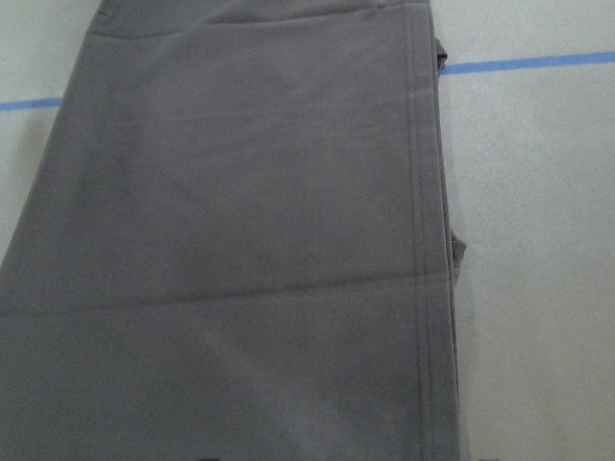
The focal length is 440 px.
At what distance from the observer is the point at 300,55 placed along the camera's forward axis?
402 mm

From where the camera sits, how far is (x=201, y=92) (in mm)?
409

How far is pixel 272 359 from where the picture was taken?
0.29 m

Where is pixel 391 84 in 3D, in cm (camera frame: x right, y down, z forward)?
(6.9, -12.0, 36.9)

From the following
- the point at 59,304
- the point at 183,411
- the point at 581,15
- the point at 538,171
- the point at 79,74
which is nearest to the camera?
the point at 183,411

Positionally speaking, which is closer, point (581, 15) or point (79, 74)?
point (581, 15)

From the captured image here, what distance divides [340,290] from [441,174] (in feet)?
0.38

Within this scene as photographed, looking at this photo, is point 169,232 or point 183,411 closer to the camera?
point 183,411

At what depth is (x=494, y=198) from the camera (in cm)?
31.5

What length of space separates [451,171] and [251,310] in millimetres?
178

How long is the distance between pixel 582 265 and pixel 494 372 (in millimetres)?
91

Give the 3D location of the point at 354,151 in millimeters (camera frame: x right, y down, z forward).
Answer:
(35, -61, 346)

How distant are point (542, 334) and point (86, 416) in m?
0.30

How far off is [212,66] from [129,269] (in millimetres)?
207

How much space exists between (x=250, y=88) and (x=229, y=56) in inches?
2.05

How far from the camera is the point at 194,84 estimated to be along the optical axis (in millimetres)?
416

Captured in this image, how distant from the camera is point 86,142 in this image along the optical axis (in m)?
0.41

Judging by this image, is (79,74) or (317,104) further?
(79,74)

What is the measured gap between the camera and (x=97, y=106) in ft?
1.40

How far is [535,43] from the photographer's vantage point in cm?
36.3

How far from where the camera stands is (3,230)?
0.39 metres

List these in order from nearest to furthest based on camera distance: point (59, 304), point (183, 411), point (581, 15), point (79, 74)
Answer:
point (183, 411) → point (59, 304) → point (581, 15) → point (79, 74)

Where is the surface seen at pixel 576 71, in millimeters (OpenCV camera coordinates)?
(208, -123, 345)
